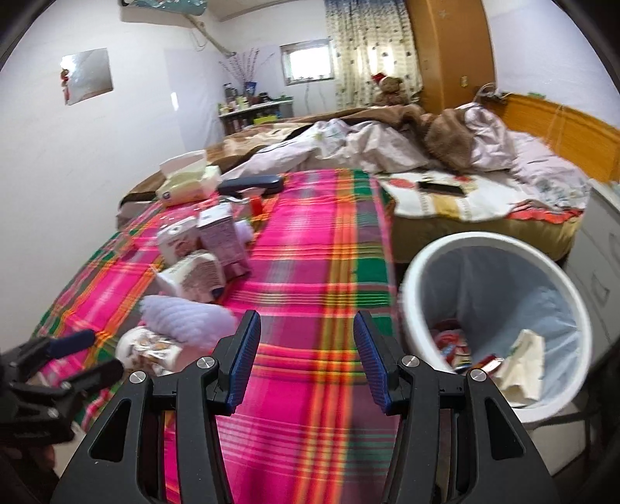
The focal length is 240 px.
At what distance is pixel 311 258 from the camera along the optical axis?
0.269 meters

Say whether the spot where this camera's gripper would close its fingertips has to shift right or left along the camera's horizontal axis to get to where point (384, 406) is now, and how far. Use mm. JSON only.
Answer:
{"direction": "right", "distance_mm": 26}

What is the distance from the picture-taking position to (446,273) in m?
0.263

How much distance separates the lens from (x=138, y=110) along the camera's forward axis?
117.3 cm

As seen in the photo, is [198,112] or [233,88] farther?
[233,88]

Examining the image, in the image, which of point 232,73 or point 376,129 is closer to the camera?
point 376,129

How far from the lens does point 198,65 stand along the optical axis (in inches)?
63.91

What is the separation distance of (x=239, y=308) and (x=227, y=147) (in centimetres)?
94.9

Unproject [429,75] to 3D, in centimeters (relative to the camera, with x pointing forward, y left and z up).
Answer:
(145.2, -112.9, 163.4)

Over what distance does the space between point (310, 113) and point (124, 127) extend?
6.411ft

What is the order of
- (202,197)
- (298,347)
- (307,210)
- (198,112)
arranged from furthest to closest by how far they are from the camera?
(198,112) → (202,197) → (307,210) → (298,347)

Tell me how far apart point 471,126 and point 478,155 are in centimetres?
15.1

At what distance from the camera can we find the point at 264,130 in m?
1.478

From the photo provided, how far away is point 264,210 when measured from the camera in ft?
1.248

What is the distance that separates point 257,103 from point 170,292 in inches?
104.78

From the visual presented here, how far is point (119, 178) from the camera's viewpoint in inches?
46.14

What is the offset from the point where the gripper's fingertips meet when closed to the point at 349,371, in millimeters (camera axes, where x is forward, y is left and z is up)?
(29, -32, -47)

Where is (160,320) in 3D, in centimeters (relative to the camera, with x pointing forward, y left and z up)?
(16.4, 11.6, -5.1)

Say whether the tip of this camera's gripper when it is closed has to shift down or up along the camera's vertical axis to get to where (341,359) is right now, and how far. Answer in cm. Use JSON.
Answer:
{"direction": "down", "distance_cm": 4.1}

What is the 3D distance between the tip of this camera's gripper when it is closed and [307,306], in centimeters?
8.7

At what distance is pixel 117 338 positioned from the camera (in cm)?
20.2

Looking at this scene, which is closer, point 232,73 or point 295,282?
point 295,282

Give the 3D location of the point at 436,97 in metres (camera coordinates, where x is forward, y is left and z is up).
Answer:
(1.461, -1.129, 1.360)

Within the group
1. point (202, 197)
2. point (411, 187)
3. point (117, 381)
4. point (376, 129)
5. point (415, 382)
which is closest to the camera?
point (415, 382)

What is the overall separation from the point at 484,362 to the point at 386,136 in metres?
0.767

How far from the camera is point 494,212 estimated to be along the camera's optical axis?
494mm
